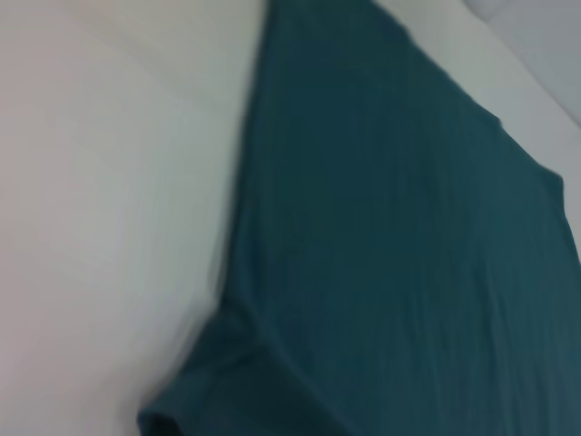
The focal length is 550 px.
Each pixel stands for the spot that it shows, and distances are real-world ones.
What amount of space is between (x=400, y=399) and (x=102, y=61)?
0.26m

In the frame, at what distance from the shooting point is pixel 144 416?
0.745 feet

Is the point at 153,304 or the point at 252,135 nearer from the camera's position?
the point at 153,304

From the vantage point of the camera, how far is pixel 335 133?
1.407 feet

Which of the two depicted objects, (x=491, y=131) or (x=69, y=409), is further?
(x=491, y=131)

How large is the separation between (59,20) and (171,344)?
0.566 feet

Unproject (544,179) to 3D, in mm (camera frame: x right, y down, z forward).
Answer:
(335, -51, 748)

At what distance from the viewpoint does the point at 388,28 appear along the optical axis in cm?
59.2

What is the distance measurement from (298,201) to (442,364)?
155 millimetres

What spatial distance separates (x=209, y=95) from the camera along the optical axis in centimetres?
34.5

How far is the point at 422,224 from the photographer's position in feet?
1.52

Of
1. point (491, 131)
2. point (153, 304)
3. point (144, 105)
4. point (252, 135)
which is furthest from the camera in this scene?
point (491, 131)

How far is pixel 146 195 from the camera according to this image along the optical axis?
0.908 ft

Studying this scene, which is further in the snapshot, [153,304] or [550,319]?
[550,319]

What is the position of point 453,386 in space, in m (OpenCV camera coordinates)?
(0.113, 0.116, 0.388)

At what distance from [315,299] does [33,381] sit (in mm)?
163

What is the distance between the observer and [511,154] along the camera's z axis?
708 mm

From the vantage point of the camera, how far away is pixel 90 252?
9.53 inches

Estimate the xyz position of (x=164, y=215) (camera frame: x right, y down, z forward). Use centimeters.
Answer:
(-6.3, -0.1, 27.9)

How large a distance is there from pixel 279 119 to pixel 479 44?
0.58 m

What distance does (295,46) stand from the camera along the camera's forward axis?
0.44 metres

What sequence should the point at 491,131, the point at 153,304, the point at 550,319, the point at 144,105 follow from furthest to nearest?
the point at 491,131
the point at 550,319
the point at 144,105
the point at 153,304

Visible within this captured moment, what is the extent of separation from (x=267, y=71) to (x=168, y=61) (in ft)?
0.28
